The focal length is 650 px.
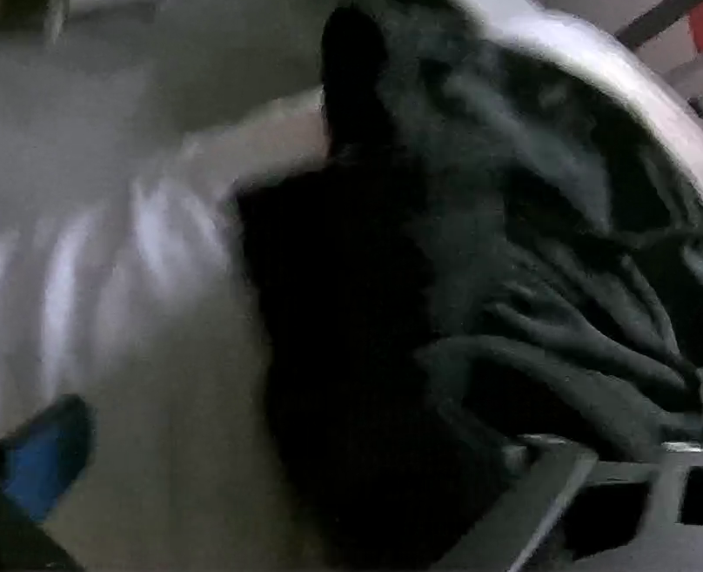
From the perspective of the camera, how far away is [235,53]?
1.517m

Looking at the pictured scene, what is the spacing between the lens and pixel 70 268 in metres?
0.290

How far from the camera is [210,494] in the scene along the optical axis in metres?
0.240

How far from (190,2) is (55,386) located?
1513 millimetres

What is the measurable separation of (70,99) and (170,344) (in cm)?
110.3

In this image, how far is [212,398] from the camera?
0.266 meters

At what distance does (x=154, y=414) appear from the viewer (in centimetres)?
25.1

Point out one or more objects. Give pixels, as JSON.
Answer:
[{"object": "black garment", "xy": [384, 324]}]

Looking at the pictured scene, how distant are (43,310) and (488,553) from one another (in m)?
0.251

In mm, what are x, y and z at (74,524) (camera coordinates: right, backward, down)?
(-96, -206, 87)

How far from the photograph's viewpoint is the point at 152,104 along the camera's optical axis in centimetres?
129.6

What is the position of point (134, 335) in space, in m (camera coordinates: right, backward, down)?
(-0.093, -0.270, 0.022)

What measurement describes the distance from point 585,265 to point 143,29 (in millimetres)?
1320

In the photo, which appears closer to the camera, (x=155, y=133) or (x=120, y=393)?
(x=120, y=393)

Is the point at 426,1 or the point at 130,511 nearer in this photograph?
the point at 130,511

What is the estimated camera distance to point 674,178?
52.7cm

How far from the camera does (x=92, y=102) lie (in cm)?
120.9
